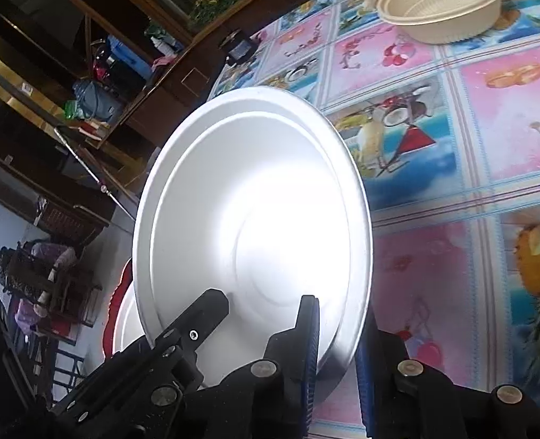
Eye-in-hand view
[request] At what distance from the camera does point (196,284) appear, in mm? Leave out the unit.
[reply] 193
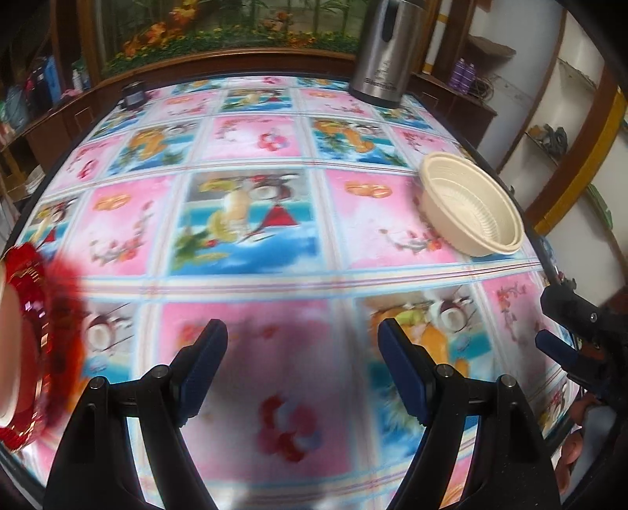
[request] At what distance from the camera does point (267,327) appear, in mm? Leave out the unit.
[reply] 157
